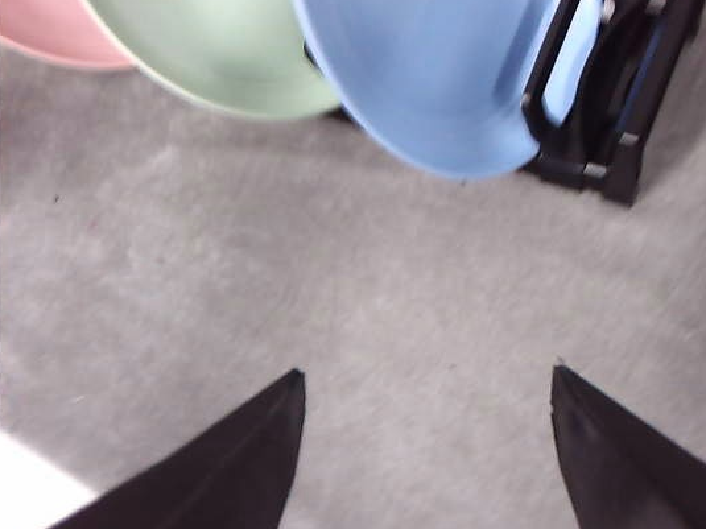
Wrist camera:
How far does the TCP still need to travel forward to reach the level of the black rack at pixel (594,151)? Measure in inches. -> approximately 8.2in
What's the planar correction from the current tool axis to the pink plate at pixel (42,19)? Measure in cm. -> left 24.4cm, up 6.9cm
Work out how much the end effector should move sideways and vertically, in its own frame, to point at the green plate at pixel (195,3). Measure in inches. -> left 5.0in, up 3.0in
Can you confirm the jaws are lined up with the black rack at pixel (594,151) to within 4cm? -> no
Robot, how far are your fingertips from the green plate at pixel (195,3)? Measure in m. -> approximately 0.292m
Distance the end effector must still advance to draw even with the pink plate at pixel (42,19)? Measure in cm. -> approximately 30.4cm
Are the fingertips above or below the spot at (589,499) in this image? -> above
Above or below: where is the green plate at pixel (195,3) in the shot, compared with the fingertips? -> above
